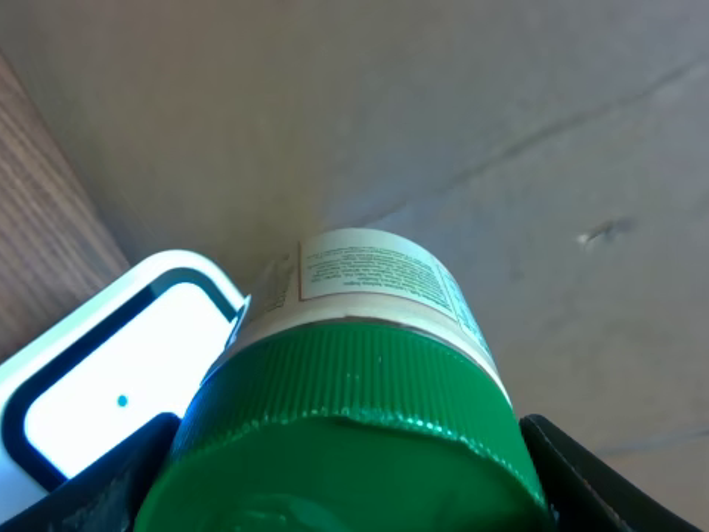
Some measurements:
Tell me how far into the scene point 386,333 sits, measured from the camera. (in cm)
Roughly 7.9 cm from the viewpoint.
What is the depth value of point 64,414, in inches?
Depth: 5.8 in.
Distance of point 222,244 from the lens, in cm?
Roughly 25.4 cm.
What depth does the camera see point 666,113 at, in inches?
Roughly 6.6 in from the viewpoint.
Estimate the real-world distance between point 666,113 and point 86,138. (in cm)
Around 28.0 cm, point to point.
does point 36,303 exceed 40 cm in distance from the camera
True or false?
False
